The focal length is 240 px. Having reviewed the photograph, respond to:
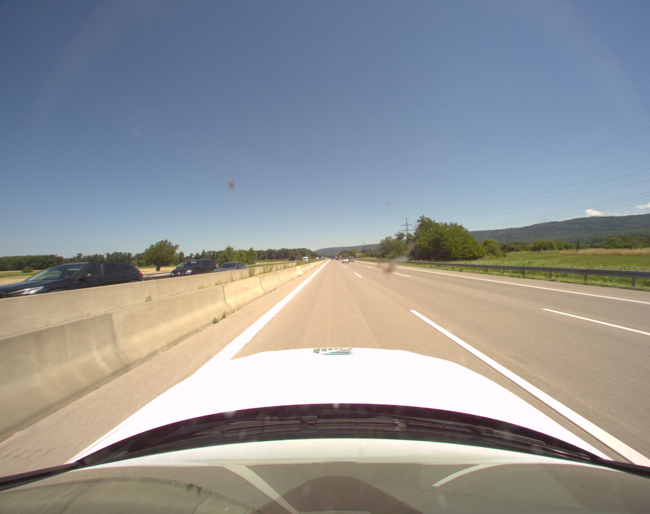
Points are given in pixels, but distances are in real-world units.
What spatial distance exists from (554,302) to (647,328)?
9.68 feet

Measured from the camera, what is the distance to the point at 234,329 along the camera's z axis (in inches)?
209

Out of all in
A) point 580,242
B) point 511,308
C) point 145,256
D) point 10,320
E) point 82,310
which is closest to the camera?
point 10,320

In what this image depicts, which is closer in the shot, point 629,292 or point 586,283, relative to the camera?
point 629,292

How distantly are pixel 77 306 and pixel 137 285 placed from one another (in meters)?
1.58

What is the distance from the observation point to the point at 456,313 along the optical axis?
6402 mm

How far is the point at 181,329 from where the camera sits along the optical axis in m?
4.71

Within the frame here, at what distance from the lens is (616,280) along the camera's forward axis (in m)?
13.8

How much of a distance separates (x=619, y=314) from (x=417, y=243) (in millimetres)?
52808

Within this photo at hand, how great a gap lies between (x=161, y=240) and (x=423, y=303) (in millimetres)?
70080

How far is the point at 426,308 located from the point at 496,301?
2.82 m

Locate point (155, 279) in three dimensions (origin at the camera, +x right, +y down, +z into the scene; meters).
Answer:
(-5.33, 0.73, 7.44)

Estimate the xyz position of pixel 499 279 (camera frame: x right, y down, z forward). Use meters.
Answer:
(10.75, 1.48, 15.39)

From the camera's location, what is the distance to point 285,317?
6.22 meters

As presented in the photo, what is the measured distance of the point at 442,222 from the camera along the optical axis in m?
59.8

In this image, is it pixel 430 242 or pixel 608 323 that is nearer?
pixel 608 323

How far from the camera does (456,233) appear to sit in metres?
53.5

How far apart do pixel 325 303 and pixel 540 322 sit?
5.52m

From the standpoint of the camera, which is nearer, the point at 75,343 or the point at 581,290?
the point at 75,343

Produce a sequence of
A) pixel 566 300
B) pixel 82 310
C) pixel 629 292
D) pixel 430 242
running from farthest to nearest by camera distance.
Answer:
pixel 430 242
pixel 629 292
pixel 566 300
pixel 82 310

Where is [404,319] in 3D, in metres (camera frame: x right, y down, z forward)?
(1.82, 1.53, 5.89)

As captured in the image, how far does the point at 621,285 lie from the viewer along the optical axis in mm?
10931

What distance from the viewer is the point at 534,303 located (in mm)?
7490
